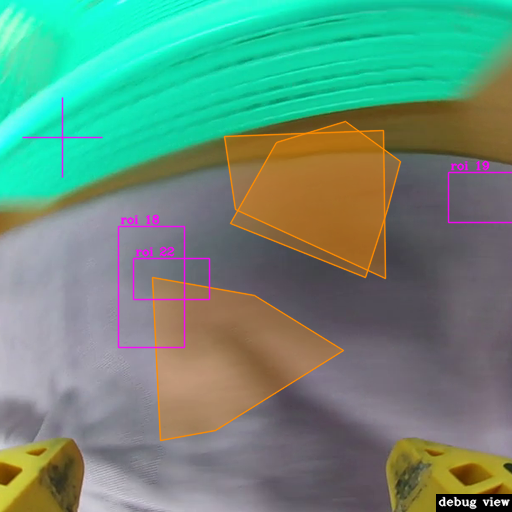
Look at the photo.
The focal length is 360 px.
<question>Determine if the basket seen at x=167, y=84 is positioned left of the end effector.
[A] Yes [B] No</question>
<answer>A</answer>
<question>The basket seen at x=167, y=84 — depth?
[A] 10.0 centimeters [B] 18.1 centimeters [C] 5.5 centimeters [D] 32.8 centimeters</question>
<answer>A</answer>
